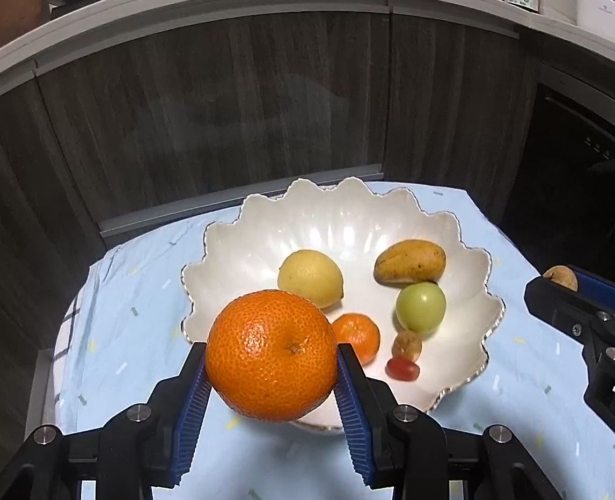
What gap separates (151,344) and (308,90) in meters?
0.457

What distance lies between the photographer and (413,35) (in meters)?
0.488

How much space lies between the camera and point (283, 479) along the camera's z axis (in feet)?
0.679

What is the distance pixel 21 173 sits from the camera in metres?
0.412

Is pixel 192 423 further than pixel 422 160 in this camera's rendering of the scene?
No

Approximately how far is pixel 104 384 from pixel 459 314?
348mm

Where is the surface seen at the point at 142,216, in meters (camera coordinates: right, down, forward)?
(-0.307, -0.067, 0.562)

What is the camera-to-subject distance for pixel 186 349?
0.953 ft

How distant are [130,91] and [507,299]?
59.1cm

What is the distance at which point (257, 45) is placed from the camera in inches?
17.30

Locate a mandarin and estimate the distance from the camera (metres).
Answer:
[271, 356], 0.094 metres

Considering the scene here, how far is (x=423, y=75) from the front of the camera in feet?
1.794

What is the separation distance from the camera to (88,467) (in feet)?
0.170

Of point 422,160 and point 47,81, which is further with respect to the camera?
point 422,160

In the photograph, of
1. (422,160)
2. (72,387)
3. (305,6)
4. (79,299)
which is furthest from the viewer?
(422,160)

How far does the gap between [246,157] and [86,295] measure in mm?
356

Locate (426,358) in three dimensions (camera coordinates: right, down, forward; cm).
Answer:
(11.0, 9.6, 27.3)

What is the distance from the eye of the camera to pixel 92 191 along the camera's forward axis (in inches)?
19.48
